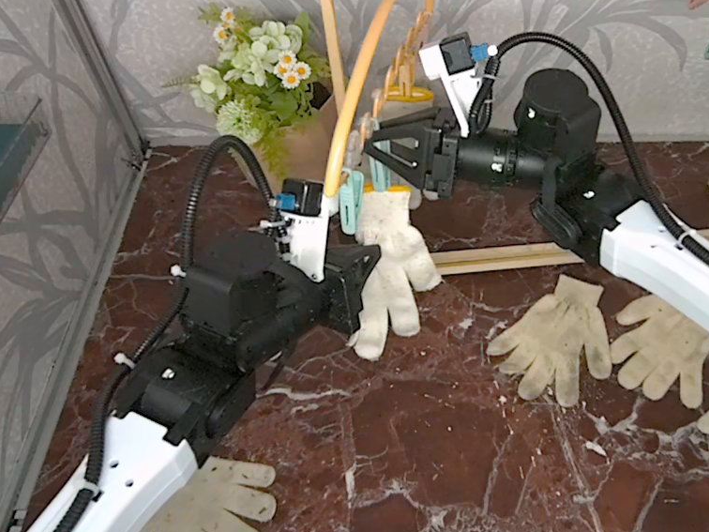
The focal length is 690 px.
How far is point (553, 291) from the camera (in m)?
1.034
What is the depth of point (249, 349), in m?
0.578
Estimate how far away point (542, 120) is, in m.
0.600
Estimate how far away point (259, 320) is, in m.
0.568
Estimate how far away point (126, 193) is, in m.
1.219
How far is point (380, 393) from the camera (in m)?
0.935
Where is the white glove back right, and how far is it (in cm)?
(545, 345), 97.1 cm
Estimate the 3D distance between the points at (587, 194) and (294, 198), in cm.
26.4
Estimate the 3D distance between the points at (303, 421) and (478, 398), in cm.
23.4
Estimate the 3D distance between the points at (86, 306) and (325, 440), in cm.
46.4
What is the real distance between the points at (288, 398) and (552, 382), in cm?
35.9
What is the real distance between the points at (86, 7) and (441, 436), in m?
0.815
